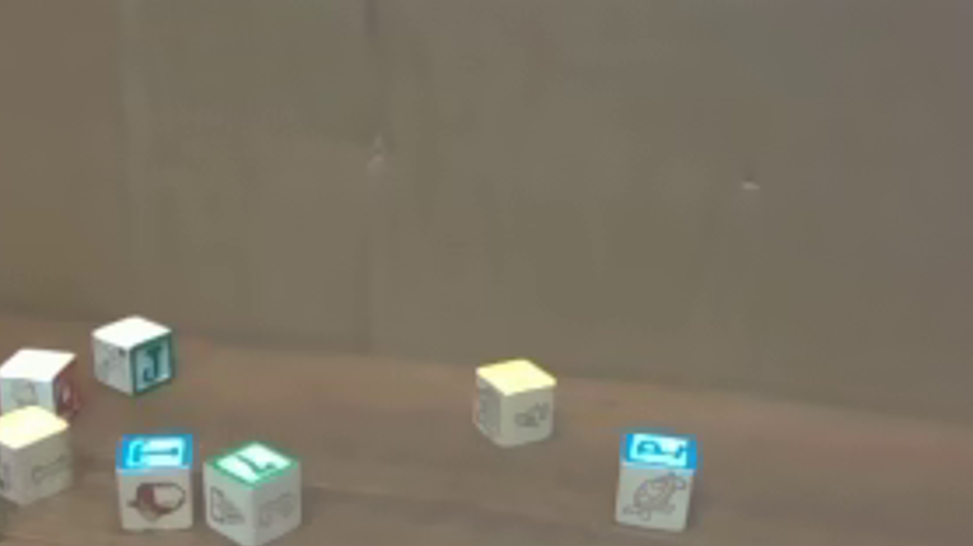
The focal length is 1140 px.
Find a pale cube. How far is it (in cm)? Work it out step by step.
Position in the image: (26, 439)
Endpoints: (23, 411), (31, 502)
Span in the image = sqrt((31 - 23)^2 + (502 - 411)^2) = 91 px
Actual span: about 4.0 cm
Distance from the camera = focal length * actual span / span in the image = 1140 * 4.0 / 91 = 50.1 cm
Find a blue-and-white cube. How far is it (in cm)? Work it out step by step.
Position in the image: (656, 456)
Endpoints: (651, 525), (663, 435)
Span in the image = sqrt((663 - 651)^2 + (525 - 435)^2) = 91 px
Actual span: about 3.9 cm
Distance from the camera = focal length * actual span / span in the image = 1140 * 3.9 / 91 = 48.9 cm
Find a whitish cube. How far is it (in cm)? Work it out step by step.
Position in the image: (250, 477)
Endpoints: (249, 447), (259, 544)
Span in the image = sqrt((259 - 249)^2 + (544 - 447)^2) = 98 px
Actual span: about 4.0 cm
Distance from the camera = focal length * actual span / span in the image = 1140 * 4.0 / 98 = 46.5 cm
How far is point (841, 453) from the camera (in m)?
0.54
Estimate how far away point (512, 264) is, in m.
0.60
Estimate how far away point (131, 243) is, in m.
0.67
